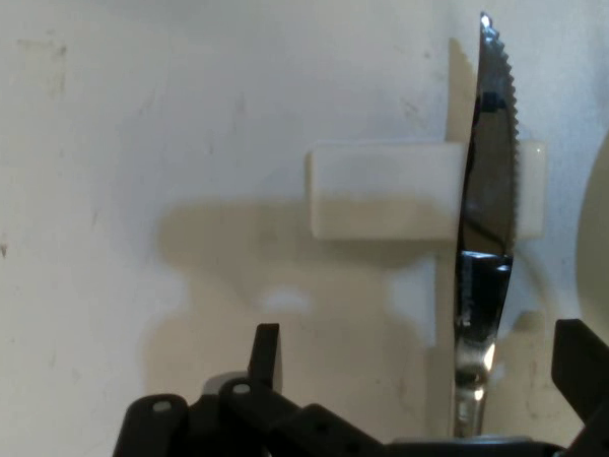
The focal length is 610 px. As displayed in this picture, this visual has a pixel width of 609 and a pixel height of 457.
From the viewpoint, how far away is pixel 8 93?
9.03 inches

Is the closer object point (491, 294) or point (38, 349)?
point (491, 294)

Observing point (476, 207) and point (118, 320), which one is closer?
point (476, 207)

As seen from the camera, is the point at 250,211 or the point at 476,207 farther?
the point at 250,211

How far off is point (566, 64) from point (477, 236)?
6.4cm

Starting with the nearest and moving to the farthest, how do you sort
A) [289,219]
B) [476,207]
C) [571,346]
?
[571,346], [476,207], [289,219]

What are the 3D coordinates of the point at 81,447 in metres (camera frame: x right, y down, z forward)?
(-0.087, 0.085, 0.241)

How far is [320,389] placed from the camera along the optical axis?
227 mm

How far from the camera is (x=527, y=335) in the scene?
8.48 inches

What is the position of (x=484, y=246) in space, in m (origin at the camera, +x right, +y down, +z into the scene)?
(0.059, 0.006, 0.201)

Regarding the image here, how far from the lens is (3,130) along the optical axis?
9.10 inches

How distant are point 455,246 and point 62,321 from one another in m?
0.150

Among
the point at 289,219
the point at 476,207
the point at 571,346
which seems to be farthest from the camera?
the point at 289,219

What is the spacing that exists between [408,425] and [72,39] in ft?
0.609

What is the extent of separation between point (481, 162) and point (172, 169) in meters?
0.109

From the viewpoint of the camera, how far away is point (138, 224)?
0.751 feet

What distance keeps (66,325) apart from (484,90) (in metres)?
0.174

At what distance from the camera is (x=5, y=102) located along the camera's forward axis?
0.230 meters

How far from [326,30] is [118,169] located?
0.090 metres

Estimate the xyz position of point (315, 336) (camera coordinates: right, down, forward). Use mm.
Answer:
(4, 40, 225)

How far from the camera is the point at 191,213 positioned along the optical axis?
0.226m

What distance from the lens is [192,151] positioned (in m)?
0.224

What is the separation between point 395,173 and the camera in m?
0.205
